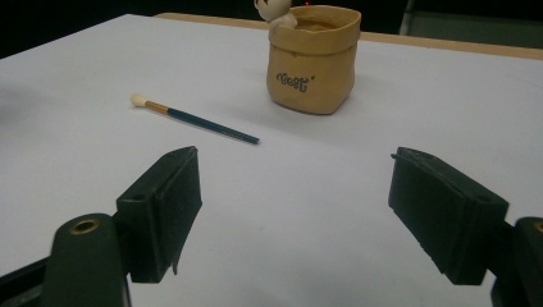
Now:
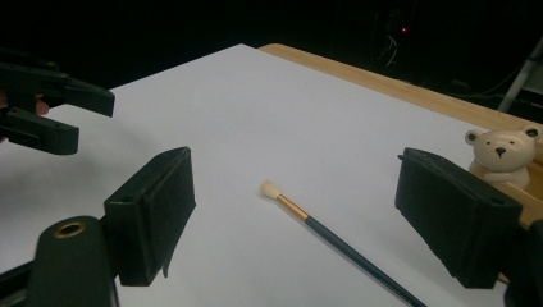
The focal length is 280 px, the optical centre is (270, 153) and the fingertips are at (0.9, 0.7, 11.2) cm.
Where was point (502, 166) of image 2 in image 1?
[272, 12]
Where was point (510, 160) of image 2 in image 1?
[274, 5]
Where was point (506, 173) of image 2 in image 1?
[278, 18]
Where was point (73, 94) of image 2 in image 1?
out of view
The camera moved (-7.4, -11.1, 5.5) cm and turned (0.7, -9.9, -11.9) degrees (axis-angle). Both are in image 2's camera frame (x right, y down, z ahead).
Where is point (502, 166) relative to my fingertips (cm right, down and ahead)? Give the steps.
In image 1: (272, 12)
Lens distortion: small
Corrected for the turn = (272, 12) rotated by (-0.7, 9.9, 11.9) degrees = (350, 21)
Parallax in x = 350 - 502 = -152 px
Pixels from centre = 350 - 270 = 80 px
Depth = (focal length × move right - pixels from centre × move ahead) / parallax = (280 × (-7.4) - 80 × 5.5) / (-152) = (-2072 - 440) / (-152) = -2512 / (-152) = 16.5 cm
Right of the camera = (x - centre x) × depth / focal length = (502 - 270) × 16.5 / 280 = 13.7 cm
Down from the camera = (y - centre y) × depth / focal length = (166 - 153) × 16.5 / 280 = 0.8 cm
From the fingertips = (right, down, depth) - fingertips = (13.7, 0.8, 16.5) - (0.9, 0.7, 11.2) = (12.8, 0.1, 5.3) cm
Between the fingers? no
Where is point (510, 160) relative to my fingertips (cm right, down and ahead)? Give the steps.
In image 1: (274, 5)
Lens distortion: small
Corrected for the turn = (274, 5) rotated by (-0.7, 9.9, 11.9) degrees = (354, 15)
Parallax in x = 354 - 510 = -156 px
Pixels from centre = 354 - 270 = 84 px
Depth = (focal length × move right - pixels from centre × move ahead) / parallax = (280 × (-7.4) - 84 × 5.5) / (-156) = (-2072 - 462) / (-156) = -2534 / (-156) = 16.2 cm
Right of the camera = (x - centre x) × depth / focal length = (510 - 270) × 16.2 / 280 = 13.9 cm
Down from the camera = (y - centre y) × depth / focal length = (160 - 153) × 16.2 / 280 = 0.4 cm
From the fingertips = (right, down, depth) - fingertips = (13.9, 0.4, 16.2) - (0.9, 0.7, 11.2) = (13.0, -0.3, 5.0) cm
Between the fingers? no
